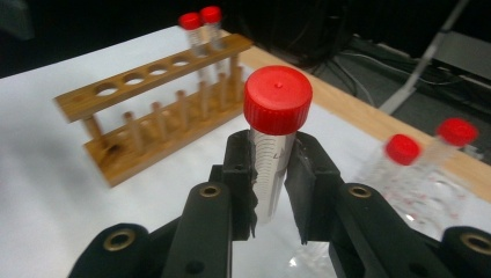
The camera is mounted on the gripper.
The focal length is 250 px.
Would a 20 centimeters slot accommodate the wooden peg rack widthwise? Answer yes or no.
Yes
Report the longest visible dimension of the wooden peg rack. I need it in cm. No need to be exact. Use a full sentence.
The longest measurement of the wooden peg rack is around 21 centimeters.
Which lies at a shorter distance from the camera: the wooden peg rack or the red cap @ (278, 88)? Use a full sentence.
Of the wooden peg rack and the red cap @ (278, 88), the lower depth value goes to the red cap.
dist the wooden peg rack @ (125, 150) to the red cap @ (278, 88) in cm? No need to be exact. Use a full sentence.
The 3D distance between the wooden peg rack @ (125, 150) and the red cap @ (278, 88) comes to 27 centimeters.
